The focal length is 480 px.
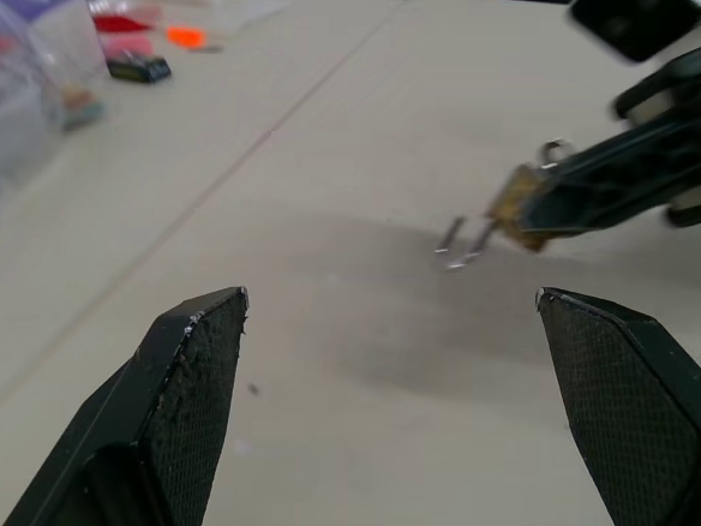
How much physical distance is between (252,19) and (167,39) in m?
0.109

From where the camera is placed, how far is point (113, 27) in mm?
482

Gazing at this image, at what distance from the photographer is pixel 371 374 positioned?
0.187m

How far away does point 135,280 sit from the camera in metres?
0.229

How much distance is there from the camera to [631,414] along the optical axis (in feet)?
0.228

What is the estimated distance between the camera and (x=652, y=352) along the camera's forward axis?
2.70 inches

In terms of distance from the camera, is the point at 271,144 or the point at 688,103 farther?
the point at 271,144

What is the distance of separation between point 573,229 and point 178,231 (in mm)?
193

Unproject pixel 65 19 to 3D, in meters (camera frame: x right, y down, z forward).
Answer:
(-0.208, -0.178, 0.342)

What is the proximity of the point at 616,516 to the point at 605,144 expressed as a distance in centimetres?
12.9

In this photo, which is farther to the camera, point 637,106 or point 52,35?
point 52,35

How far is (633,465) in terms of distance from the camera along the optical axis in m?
0.069

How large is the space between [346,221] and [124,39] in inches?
14.11

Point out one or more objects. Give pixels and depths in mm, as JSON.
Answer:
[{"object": "padlock", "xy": [519, 203], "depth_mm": 164}]

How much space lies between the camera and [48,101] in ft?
0.981

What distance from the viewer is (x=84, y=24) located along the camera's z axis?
36.7cm

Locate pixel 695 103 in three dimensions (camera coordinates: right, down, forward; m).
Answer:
(0.115, -0.053, 0.157)

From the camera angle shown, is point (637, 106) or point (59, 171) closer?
point (637, 106)
